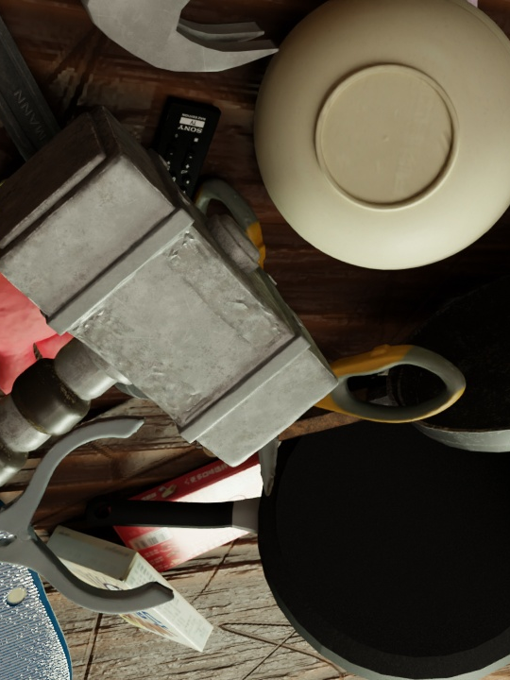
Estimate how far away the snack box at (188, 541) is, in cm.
70.0
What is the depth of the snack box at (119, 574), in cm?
69.2
